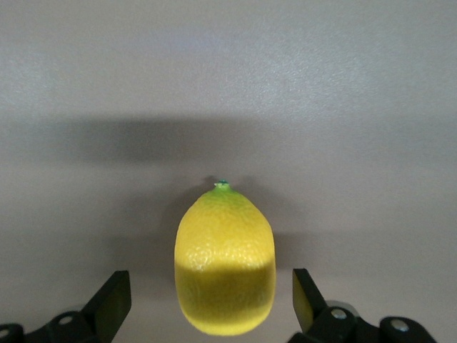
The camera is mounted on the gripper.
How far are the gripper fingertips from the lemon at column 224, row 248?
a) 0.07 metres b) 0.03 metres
b
